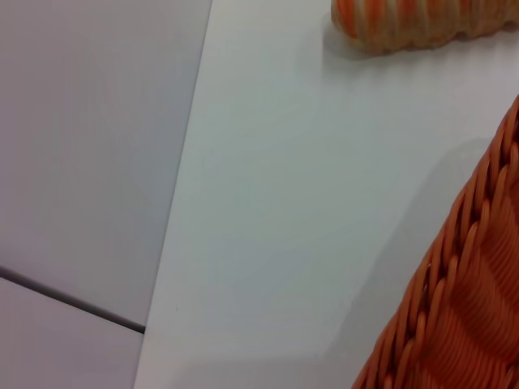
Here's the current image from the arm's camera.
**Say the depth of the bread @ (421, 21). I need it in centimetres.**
29.7 centimetres

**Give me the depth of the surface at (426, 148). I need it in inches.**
11.7 inches

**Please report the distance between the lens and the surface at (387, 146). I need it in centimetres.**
30.7 centimetres

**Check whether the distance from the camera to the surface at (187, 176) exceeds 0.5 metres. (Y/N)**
N

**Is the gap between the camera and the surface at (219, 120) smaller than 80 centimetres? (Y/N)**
Y

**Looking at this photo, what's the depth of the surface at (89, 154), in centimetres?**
26.3 centimetres

